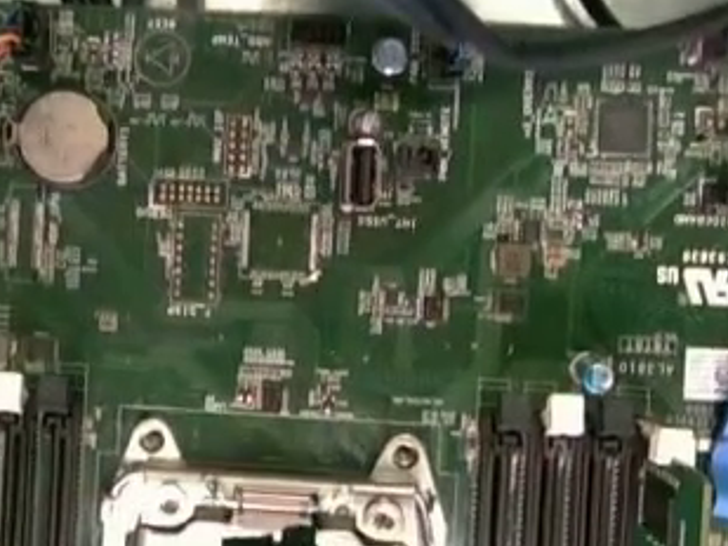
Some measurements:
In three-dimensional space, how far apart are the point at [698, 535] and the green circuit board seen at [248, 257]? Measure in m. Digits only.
0.103
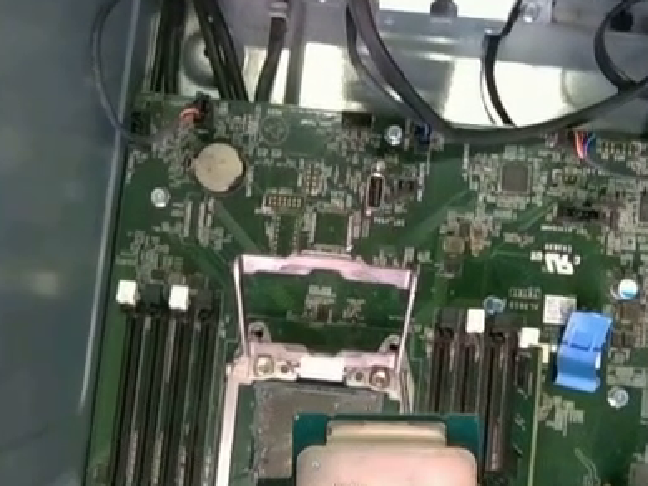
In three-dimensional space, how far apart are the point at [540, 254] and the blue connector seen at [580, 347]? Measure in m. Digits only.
0.040
